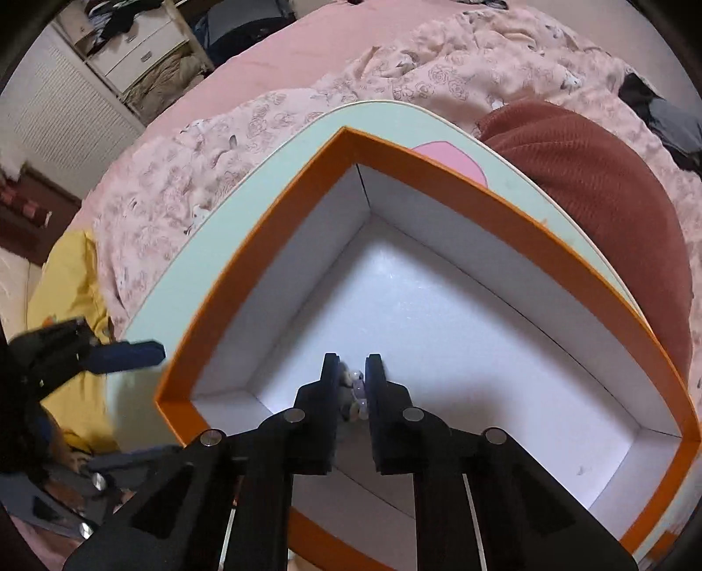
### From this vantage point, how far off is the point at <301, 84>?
It's about 404 millimeters away.

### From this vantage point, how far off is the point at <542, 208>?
It's about 132 millimeters away.

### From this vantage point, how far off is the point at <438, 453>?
It's about 61 millimeters away.

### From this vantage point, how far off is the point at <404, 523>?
It's about 112 millimeters away.

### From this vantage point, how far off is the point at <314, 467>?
It's about 64 millimeters away.

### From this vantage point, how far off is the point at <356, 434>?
It's about 133 millimeters away.

